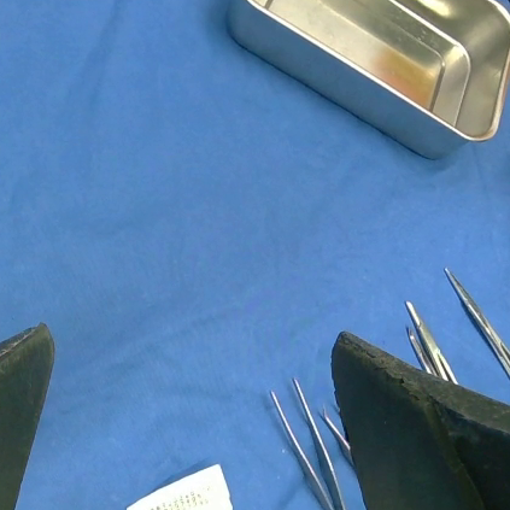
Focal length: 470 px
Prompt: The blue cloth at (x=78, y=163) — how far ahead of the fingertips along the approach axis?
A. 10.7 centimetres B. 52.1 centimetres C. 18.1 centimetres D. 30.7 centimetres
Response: C

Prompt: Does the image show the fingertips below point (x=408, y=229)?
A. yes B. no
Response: A

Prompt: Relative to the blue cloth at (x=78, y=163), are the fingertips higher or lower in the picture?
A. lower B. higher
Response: A

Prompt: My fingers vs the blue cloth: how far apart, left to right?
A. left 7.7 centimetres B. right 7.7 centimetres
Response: A

